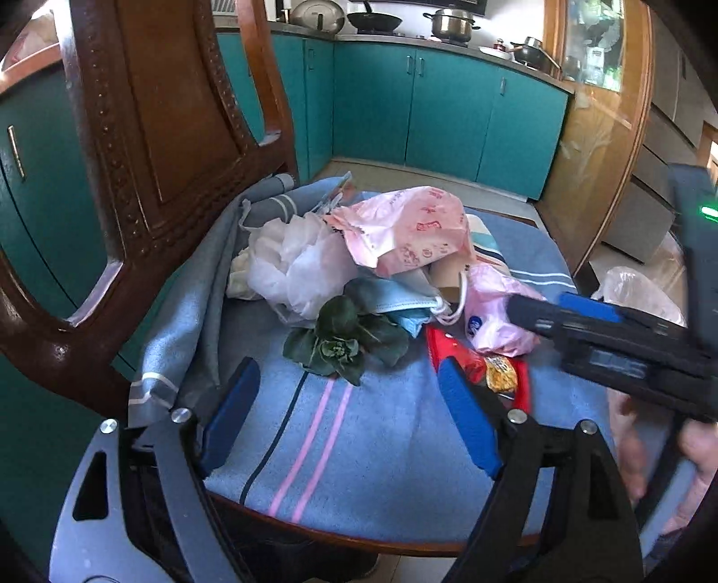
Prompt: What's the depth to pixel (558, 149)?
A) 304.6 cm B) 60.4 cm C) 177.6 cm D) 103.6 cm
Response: D) 103.6 cm

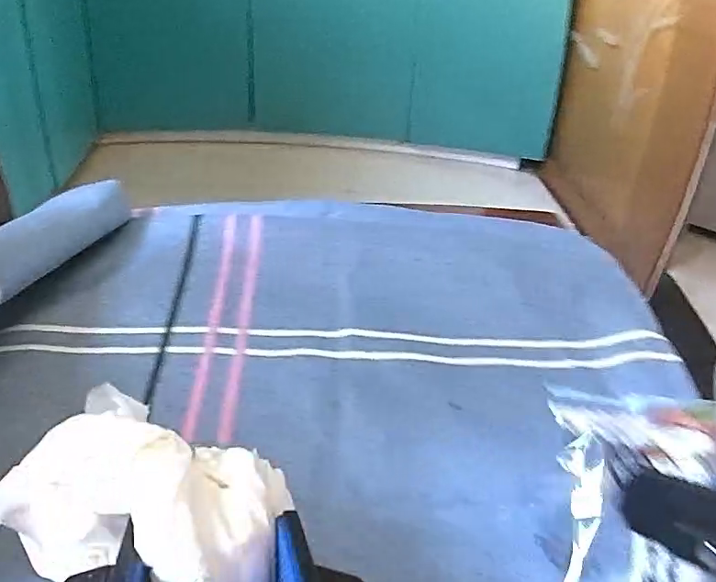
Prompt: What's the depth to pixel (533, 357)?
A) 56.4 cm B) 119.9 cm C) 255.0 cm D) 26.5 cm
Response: D) 26.5 cm

